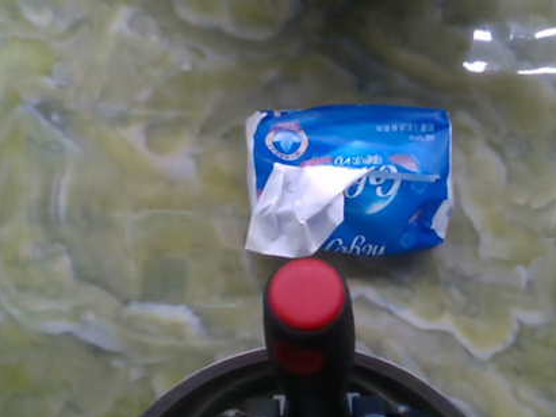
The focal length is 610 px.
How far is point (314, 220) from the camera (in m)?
0.412
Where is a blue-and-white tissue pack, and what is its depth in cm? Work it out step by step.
Pixel: (346, 161)
Edges: (248, 182), (449, 178)
Apparent span = √((449 − 248)² + (182 − 178)²) = 201 px
Actual span ≈ 14.1 cm
Distance from the camera = focal length × actual span ÷ apparent span = 610 × 14.1 ÷ 201 = 42.8 cm
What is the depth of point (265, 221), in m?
0.419
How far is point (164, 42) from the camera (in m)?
0.465
